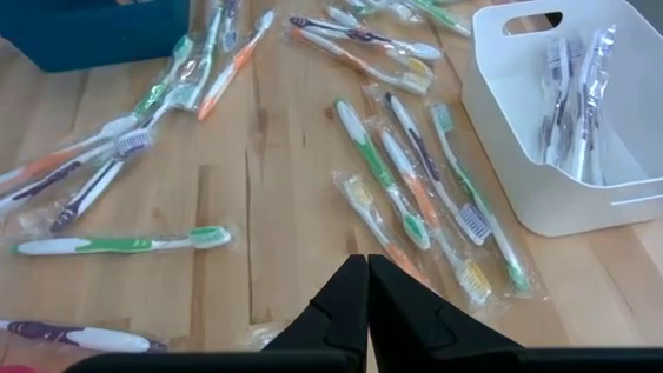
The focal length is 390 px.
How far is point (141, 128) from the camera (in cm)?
34.8
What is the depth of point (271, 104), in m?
0.39
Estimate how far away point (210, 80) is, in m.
0.40
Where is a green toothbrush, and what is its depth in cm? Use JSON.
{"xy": [206, 237], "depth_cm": 30.1}
